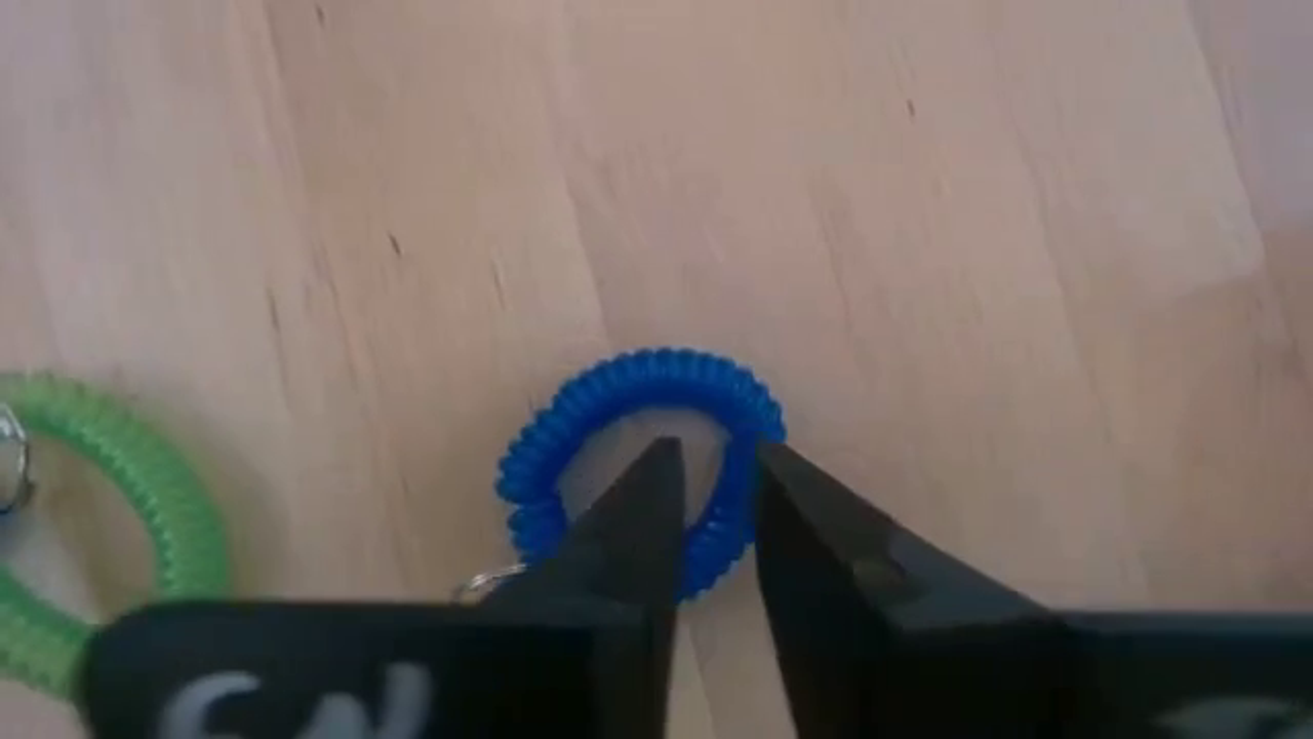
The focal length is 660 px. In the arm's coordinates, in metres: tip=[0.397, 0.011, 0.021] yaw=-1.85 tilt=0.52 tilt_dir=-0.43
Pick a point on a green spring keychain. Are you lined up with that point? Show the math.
Green spring keychain: at (97, 526)
Going straight down, the gripper lands at: (710, 483)
Offset right in the image ≈ -0.106 m
Offset up in the image ≈ -0.008 m
Image right, in the arm's axes = (cos(yaw), sin(yaw)) = (cos(-1.85), sin(-1.85)) = (-0.276, -0.961)
Image up, in the arm's axes = (-sin(yaw), cos(yaw)) = (0.961, -0.276)
Move = offset right · image right + offset up · image up = -0.106 · (-0.276, -0.961) + (-0.008) · (0.961, -0.276) = (0.022, 0.104) m
Goal = tip + move = (0.397, 0.011) + (0.022, 0.104) = (0.419, 0.115) m
Length of the move = √(0.022² + 0.104²) = 0.106 m
Lined up (within 0.02 m)? 0.106 ≥ 0.02, so no
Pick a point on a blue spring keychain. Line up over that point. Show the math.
Blue spring keychain: at (661, 378)
Going straight down, the gripper lands at: (710, 483)
Offset right in the image ≈ -0.009 m
Offset up in the image ≈ 0.018 m
Image right, in the arm's axes = (cos(yaw), sin(yaw)) = (cos(-1.85), sin(-1.85)) = (-0.276, -0.961)
Image up, in the arm's axes = (-sin(yaw), cos(yaw)) = (0.961, -0.276)
Move = offset right · image right + offset up · image up = -0.009 · (-0.276, -0.961) + 0.018 · (0.961, -0.276) = (0.020, 0.004) m
Goal = tip + move = (0.397, 0.011) + (0.020, 0.004) = (0.417, 0.015) m
Length of the move = √(0.020² + 0.004²) = 0.02040 m
Lined up before the move (within 0.02 m)? 0.02040 ≥ 0.02, so no
